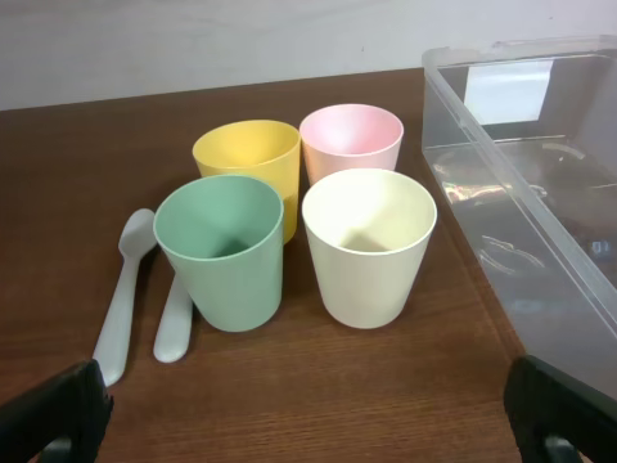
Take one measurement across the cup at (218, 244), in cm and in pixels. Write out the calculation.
Real span ≈ 9.4 cm
Opposite edges: (218, 176), (218, 328)
Apparent span = 328 - 176 = 152 px
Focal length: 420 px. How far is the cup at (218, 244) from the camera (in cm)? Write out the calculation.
Distance from the camera = focal length * real span / apparent span = 420 * 9.4 / 152 = 26.0 cm
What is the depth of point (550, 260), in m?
0.21
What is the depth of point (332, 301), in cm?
26.5
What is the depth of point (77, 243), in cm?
35.7
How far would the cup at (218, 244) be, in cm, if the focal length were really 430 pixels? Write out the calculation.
Distance from the camera = focal length * real span / apparent span = 430 * 9.4 / 152 = 26.6 cm
